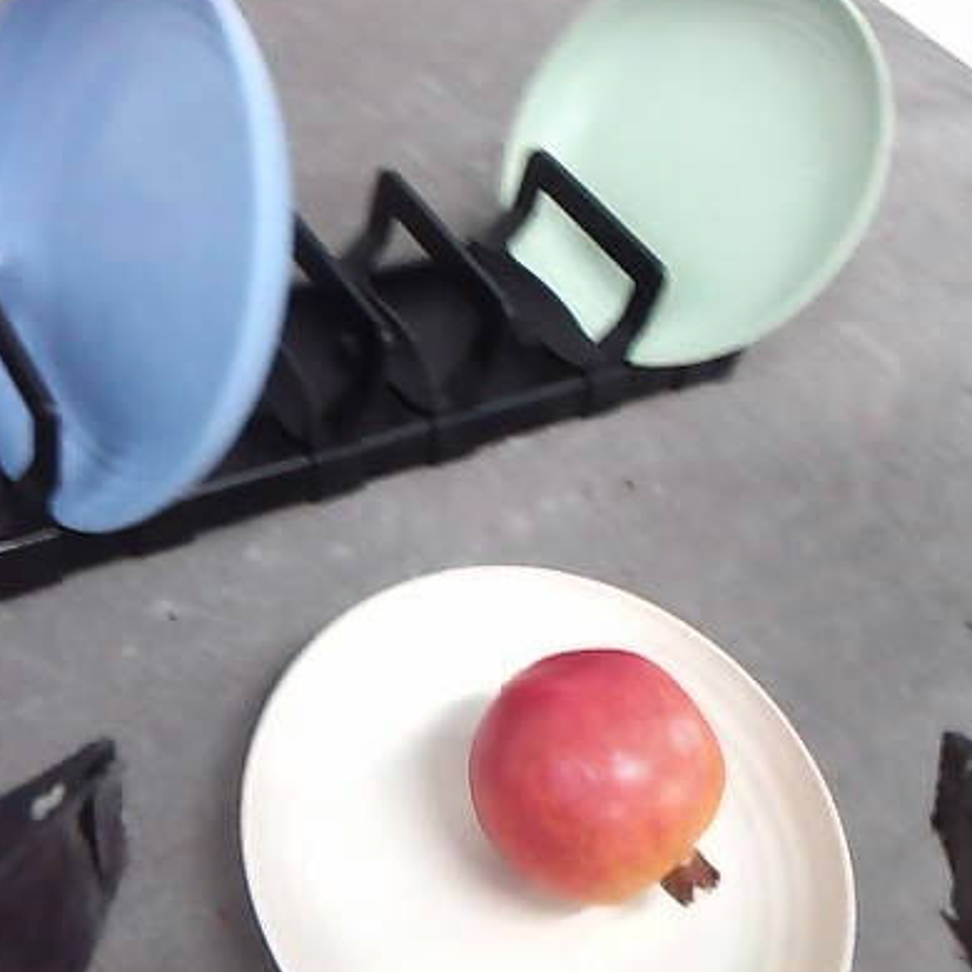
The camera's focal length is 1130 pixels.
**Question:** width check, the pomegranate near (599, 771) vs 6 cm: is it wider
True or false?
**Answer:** True

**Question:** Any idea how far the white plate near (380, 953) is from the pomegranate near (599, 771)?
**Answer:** 8.9 cm

